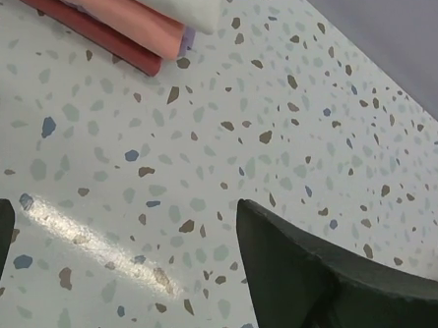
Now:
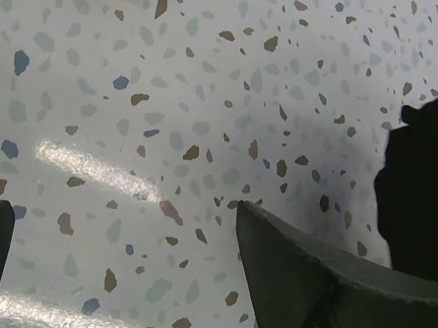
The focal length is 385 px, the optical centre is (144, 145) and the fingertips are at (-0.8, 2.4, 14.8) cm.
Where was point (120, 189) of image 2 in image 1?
[120, 252]
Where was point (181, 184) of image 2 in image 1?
[175, 254]
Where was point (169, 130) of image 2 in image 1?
[169, 203]
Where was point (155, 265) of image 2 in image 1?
out of view
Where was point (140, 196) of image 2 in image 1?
[136, 261]
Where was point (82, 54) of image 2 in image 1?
[101, 127]
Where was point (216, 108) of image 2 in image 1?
[212, 188]
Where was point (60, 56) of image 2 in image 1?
[82, 126]
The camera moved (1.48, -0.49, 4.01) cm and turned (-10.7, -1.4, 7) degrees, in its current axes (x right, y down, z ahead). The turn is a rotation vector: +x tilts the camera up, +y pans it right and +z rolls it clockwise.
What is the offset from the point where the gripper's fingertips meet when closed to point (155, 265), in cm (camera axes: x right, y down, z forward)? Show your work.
Match in image 1: out of view, so can't triangulate
Estimated depth ≈ 34.5 cm
Right of the camera = (x - centre x) · depth / focal length = (155 - 144) · 34.5 / 385 = 1.0 cm
Down from the camera = (y - centre y) · depth / focal length = (265 - 145) · 34.5 / 385 = 10.8 cm
From the fingertips = (right, down, depth) - fingertips = (1.0, 10.8, 34.5) - (-0.8, 2.4, 14.8) = (1.8, 8.4, 19.7) cm
Between the fingers? no
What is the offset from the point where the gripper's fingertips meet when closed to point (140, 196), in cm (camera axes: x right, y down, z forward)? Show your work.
Match in image 1: (136, 261)
Lens distortion: small
Without the rotation = (136, 261) rotated by (10.7, 1.4, -7) degrees = (155, 186)
Parallax in x = 155 - 140 = 15 px
Pixels from centre = 155 - 144 = 11 px
Depth = (focal length · move right - pixels from centre · move ahead) / parallax = (385 · 1.48 - 11 · 4.01) / 15 = (569.8 - 44.11) / 15 = 525.69 / 15 = 35.0 cm
Right of the camera = (x - centre x) · depth / focal length = (140 - 144) · 35.0 / 385 = -0.4 cm
Down from the camera = (y - centre y) · depth / focal length = (196 - 145) · 35.0 / 385 = 4.6 cm
From the fingertips = (right, down, depth) - fingertips = (-0.4, 4.6, 35.0) - (-0.8, 2.4, 14.8) = (0.4, 2.2, 20.2) cm
Between the fingers? no
